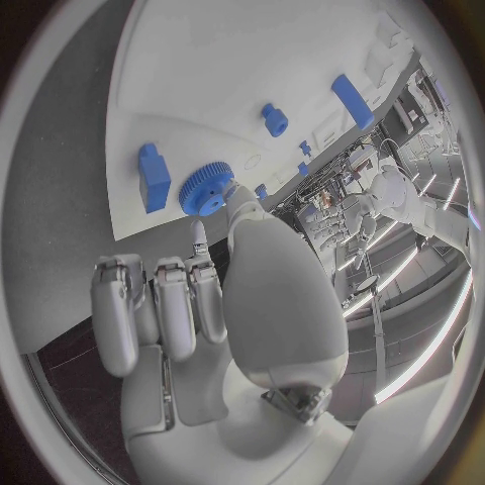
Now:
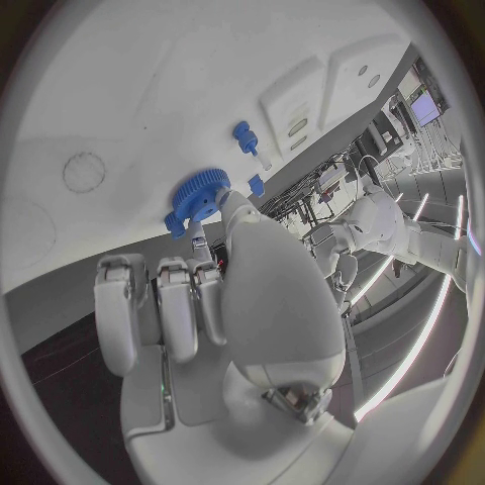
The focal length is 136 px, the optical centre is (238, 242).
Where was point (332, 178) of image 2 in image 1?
[361, 157]
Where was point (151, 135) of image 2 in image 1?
[278, 148]
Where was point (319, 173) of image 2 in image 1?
[348, 153]
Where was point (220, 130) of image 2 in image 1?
[297, 144]
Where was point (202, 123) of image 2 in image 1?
[293, 143]
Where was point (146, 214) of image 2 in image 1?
[253, 182]
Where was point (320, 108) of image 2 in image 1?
[343, 122]
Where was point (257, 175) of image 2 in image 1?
[304, 161]
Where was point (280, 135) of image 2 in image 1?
[321, 141]
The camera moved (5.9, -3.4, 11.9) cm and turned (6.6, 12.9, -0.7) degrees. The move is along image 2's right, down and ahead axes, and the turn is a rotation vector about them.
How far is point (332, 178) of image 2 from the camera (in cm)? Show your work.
Same point in image 1: (361, 157)
Lens distortion: too large to triangulate
Depth ≈ 68.5 cm
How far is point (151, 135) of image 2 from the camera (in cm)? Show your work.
Same point in image 1: (278, 148)
Lens distortion: too large to triangulate
Depth ≈ 5.2 cm
